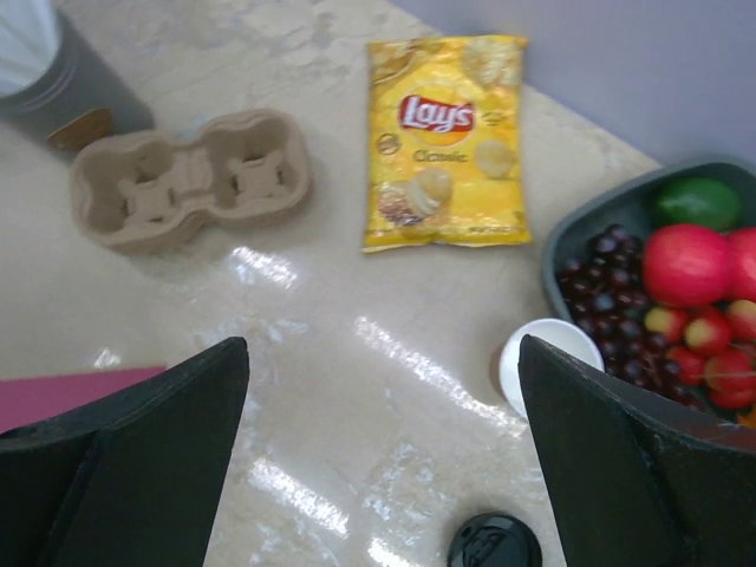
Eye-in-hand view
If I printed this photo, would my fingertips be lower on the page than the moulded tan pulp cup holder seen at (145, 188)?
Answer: Yes.
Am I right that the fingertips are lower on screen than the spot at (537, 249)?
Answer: Yes.
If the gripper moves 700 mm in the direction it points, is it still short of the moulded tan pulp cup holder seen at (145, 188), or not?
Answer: No.
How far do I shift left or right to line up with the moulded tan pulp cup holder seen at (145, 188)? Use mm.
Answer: left by 240
